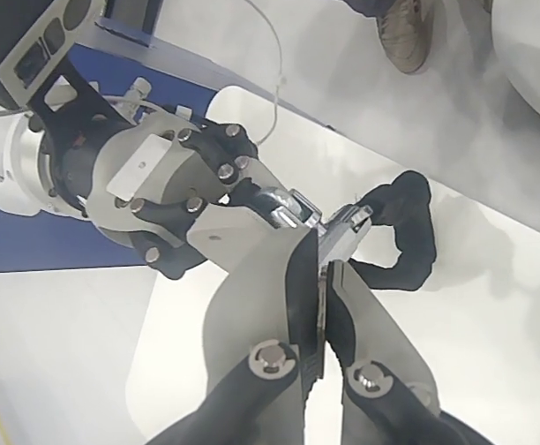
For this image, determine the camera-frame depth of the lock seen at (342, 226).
18.1 centimeters
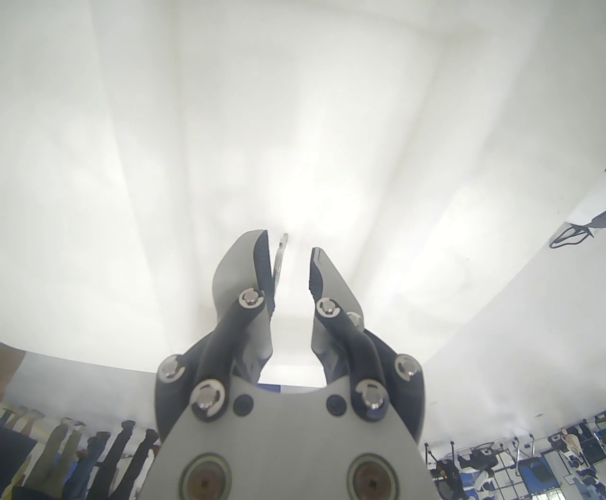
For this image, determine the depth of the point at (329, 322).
8.4 centimeters
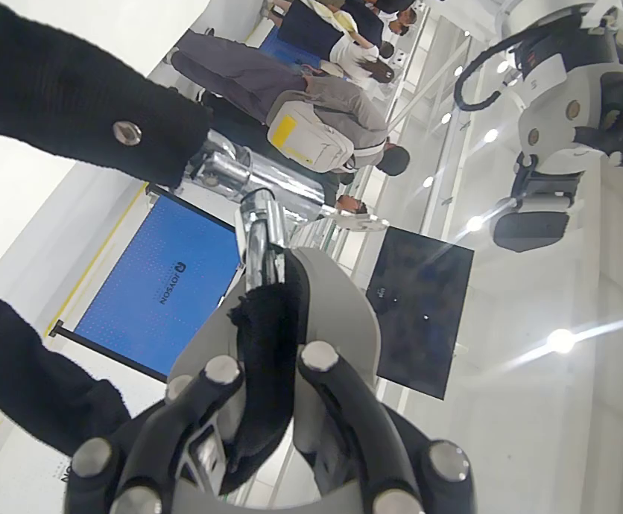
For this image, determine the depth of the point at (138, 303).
281.4 centimeters
